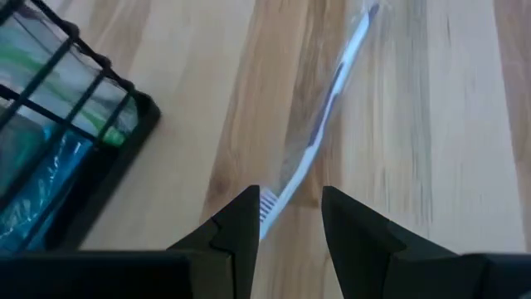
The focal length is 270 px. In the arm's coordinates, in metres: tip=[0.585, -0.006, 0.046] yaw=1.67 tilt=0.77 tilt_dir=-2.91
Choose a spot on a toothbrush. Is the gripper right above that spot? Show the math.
Toothbrush: at (274, 203)
Where the gripper would land: (295, 217)
Offset right in the picture ≈ -0.012 m
Offset up in the picture ≈ 0.007 m
Picture right, in the arm's axes = (cos(yaw), sin(yaw)) = (cos(1.67), sin(1.67)) = (-0.099, 0.995)
Picture up, in the arm's axes = (-sin(yaw), cos(yaw)) = (-0.995, -0.099)
Move = offset right · picture right + offset up · picture up = -0.012 · (-0.099, 0.995) + 0.007 · (-0.995, -0.099) = (-0.006, -0.013) m
Target = tip + move = (0.585, -0.006) + (-0.006, -0.013) = (0.579, -0.019) m
Length of the move = √((-0.006)² + (-0.013)²) = 0.014 m
Lined up (within 0.02 m)? 0.014 < 0.02, so yes
